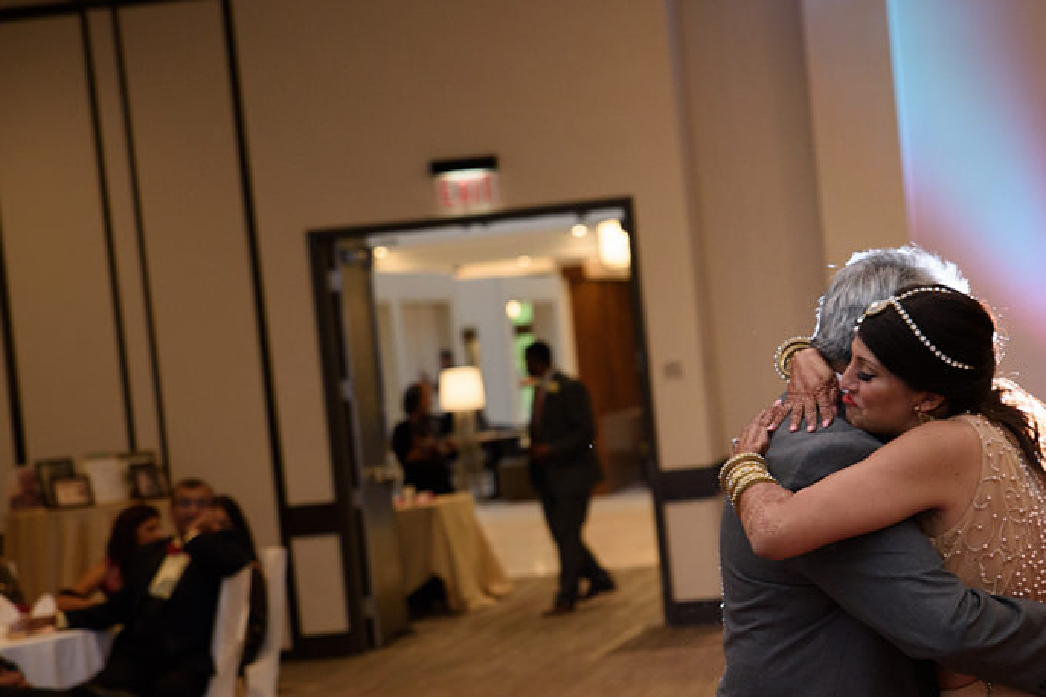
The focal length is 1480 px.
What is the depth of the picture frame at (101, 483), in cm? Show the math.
Edges: (104, 455), (104, 504)
True size: about 27.9 cm
Size in pixels = 504 - 455 = 49 px
Depth = focal length * true size / size in pixels = 1480 * 27.9 / 49 = 842.7 cm
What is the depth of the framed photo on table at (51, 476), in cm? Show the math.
Edges: (55, 457), (55, 507)
True size: about 28.5 cm
Size in pixels = 507 - 457 = 50 px
Depth = focal length * true size / size in pixels = 1480 * 28.5 / 50 = 843.6 cm
